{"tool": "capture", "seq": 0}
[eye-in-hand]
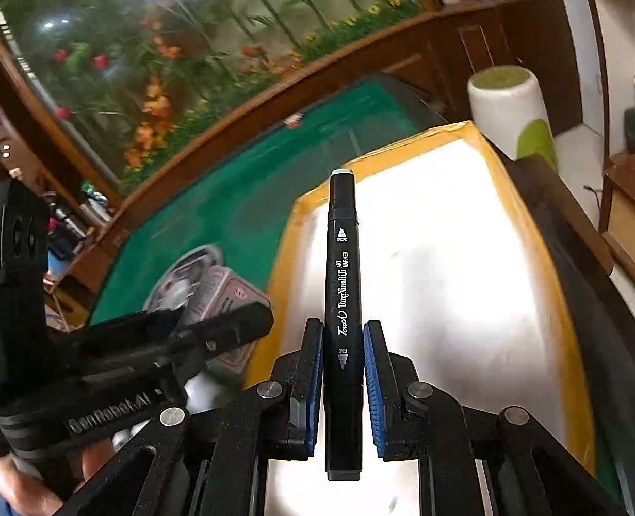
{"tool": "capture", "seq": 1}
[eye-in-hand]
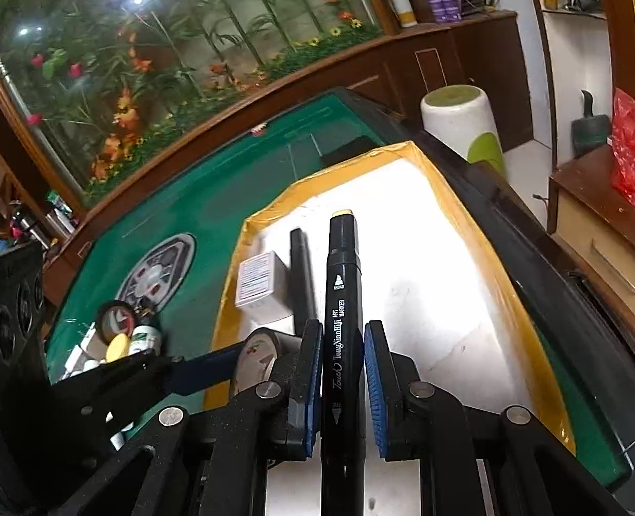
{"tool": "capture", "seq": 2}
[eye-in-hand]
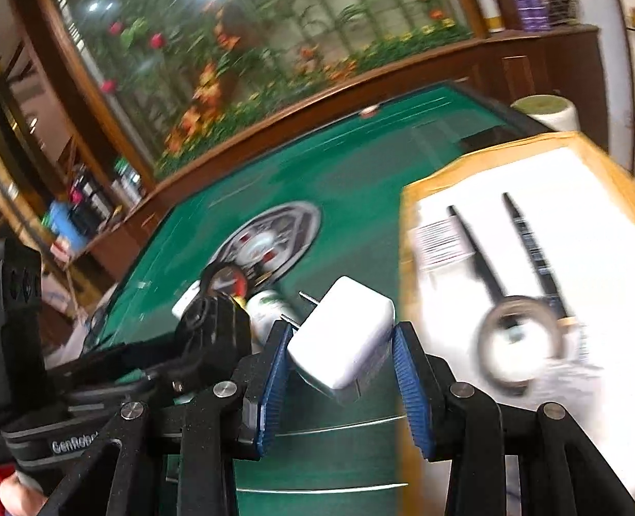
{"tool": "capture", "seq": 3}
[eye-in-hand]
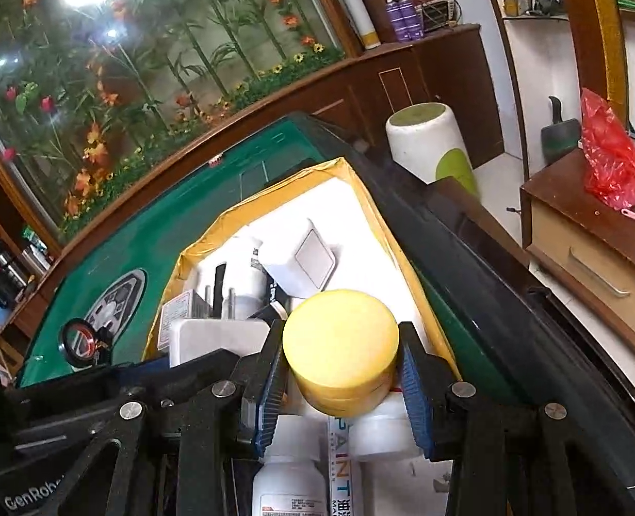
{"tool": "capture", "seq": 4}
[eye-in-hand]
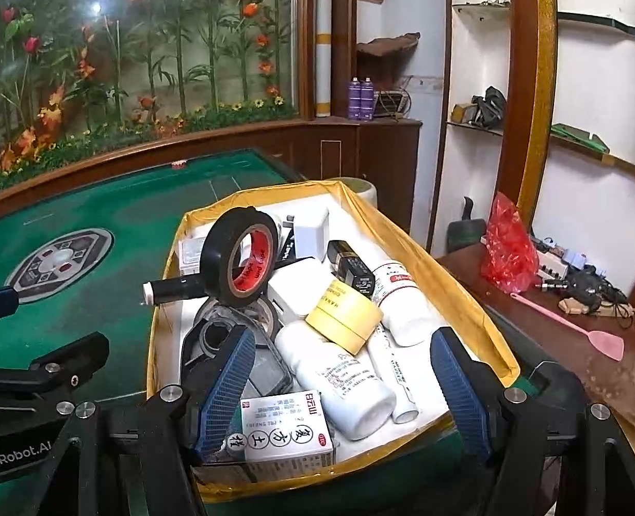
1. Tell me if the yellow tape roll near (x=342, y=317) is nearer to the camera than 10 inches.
yes
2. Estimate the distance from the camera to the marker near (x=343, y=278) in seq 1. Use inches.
Roughly 5.0 inches from the viewpoint.
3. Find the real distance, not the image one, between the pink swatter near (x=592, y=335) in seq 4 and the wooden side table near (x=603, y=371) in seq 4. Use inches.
Roughly 5.8 inches in a straight line.
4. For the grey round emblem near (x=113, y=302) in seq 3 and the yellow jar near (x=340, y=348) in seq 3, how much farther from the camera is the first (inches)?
By about 12.6 inches.
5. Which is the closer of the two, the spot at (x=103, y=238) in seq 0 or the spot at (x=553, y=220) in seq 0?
I'd say the spot at (x=553, y=220) in seq 0.
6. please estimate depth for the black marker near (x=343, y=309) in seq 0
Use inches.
Its depth is about 4.3 inches.
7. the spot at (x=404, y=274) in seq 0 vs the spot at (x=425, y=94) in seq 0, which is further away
The spot at (x=425, y=94) in seq 0 is the more distant one.
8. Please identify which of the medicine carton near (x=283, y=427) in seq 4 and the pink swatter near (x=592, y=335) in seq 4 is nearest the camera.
Going with the medicine carton.
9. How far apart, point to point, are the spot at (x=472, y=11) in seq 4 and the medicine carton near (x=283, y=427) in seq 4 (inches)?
Roughly 57.8 inches.
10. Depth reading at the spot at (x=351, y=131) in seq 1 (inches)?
Maybe 18.8 inches.
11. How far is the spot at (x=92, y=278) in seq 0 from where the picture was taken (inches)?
The camera is 62.9 inches from the spot at (x=92, y=278) in seq 0.
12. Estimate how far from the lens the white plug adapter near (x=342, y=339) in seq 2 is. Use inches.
Depth: 4.1 inches.
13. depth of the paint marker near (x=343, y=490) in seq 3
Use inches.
Approximately 4.4 inches.
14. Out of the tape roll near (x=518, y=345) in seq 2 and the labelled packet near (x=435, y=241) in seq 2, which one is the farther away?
The labelled packet is farther.
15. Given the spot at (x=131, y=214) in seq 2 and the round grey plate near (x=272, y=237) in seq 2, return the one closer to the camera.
The closer one is the round grey plate near (x=272, y=237) in seq 2.
